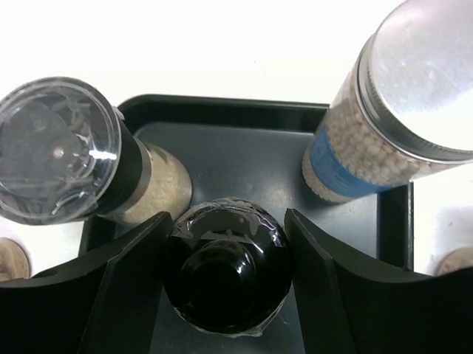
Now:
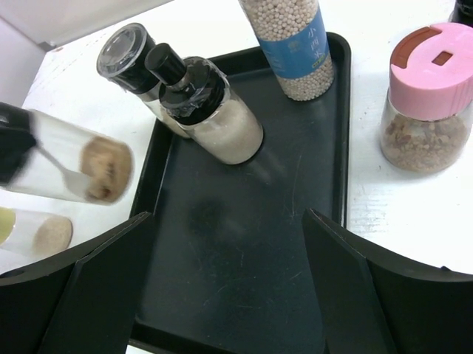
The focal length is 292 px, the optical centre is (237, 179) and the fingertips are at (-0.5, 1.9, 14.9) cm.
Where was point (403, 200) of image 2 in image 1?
out of view
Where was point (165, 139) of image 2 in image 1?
[103, 230]
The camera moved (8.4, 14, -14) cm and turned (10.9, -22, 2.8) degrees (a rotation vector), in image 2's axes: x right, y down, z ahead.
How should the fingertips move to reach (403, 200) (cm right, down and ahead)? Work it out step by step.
In image 1: out of view, so can't triangulate
Depth ≈ 24.1 cm
Right of the camera ≈ 13.9 cm
Down from the camera ≈ 1.7 cm
From the fingertips = (right, down, depth) - fingertips = (13.9, 1.7, 24.1) - (-0.5, 1.9, 14.9) = (14.4, -0.2, 9.2) cm
Between the fingers? no
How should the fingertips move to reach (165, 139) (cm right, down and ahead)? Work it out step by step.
In image 1: (103, 230)
Lens distortion: small
Without the rotation = (103, 230) rotated by (-10.9, 22, -2.8) degrees = (224, 287)
Shift in y = 287 - 139 = 148 px
Pixels from centre = 287 - 179 = 108 px
Depth = (focal length * move down - pixels from centre * move ahead) / shift = (292 * 14 - 108 * (-14)) / 148 = (4088 - (-1512)) / 148 = 5600 / 148 = 37.8 cm
Right of the camera = (x - centre x) * depth / focal length = (165 - 237) * 37.8 / 292 = -9.3 cm
Down from the camera = (y - centre y) * depth / focal length = (139 - 179) * 37.8 / 292 = -5.2 cm
From the fingertips = (right, down, depth) - fingertips = (-9.3, -5.2, 37.8) - (-0.5, 1.9, 14.9) = (-8.8, -7.1, 22.9) cm
Between the fingers? no
